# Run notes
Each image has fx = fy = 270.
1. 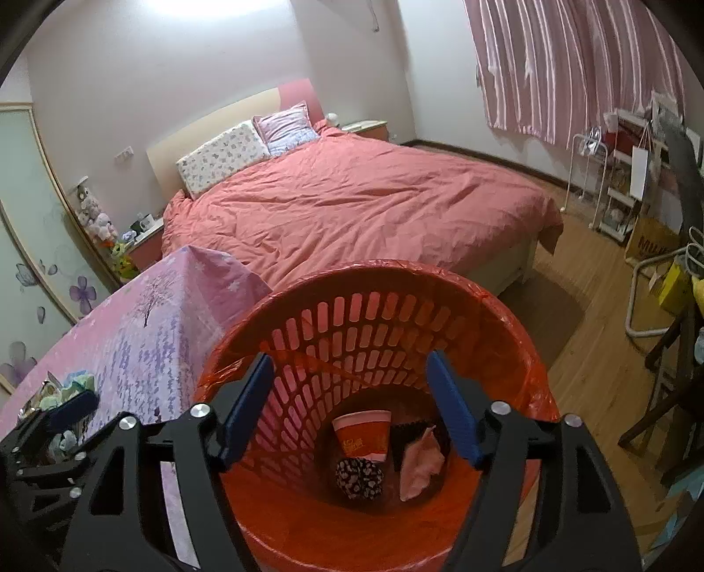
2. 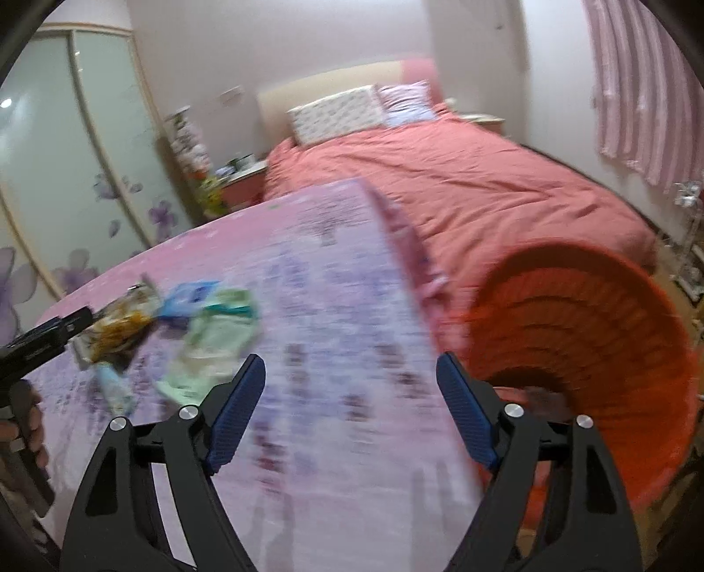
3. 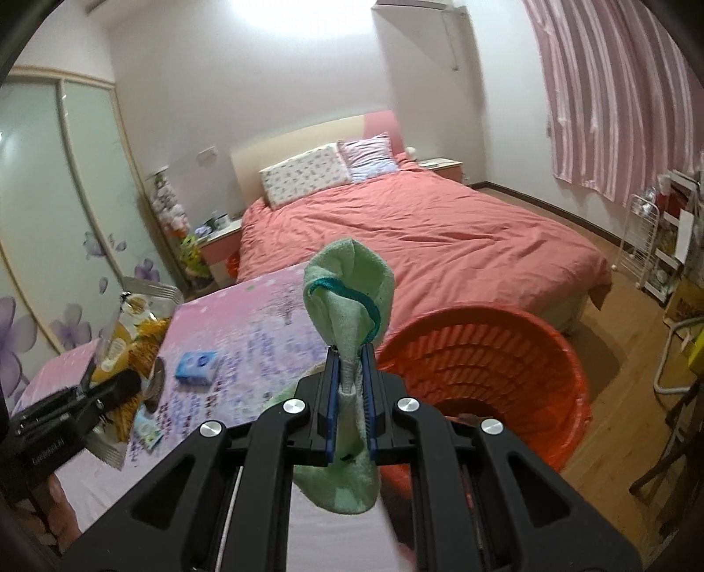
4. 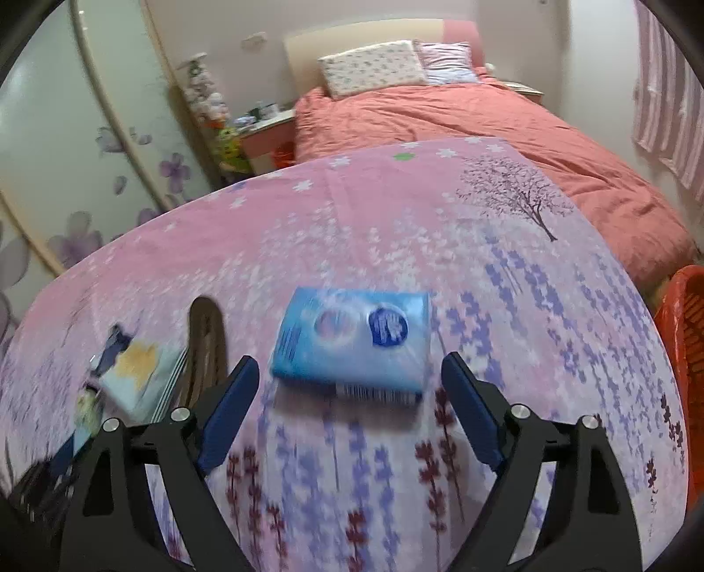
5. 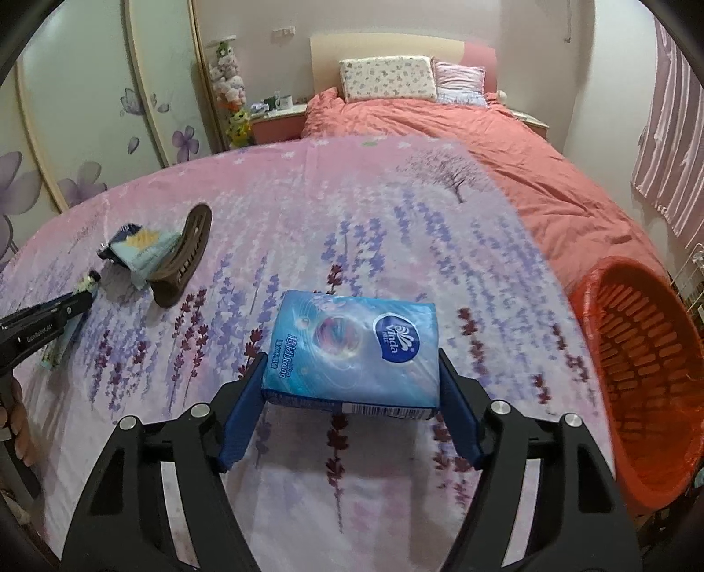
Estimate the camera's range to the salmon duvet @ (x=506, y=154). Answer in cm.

99.1 cm, roughly.

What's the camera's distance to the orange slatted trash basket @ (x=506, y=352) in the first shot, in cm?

Depth: 17.3 cm.

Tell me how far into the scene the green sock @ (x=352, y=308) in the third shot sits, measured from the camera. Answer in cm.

About 12.3 cm.

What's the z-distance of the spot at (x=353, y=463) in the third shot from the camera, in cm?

About 8.9 cm from the camera.

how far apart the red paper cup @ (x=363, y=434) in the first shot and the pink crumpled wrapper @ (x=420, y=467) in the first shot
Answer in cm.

Roughly 9.3 cm.

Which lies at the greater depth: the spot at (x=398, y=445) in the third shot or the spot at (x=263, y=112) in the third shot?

the spot at (x=263, y=112) in the third shot

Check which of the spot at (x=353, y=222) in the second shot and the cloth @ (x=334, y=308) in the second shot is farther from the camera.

The spot at (x=353, y=222) in the second shot is farther.

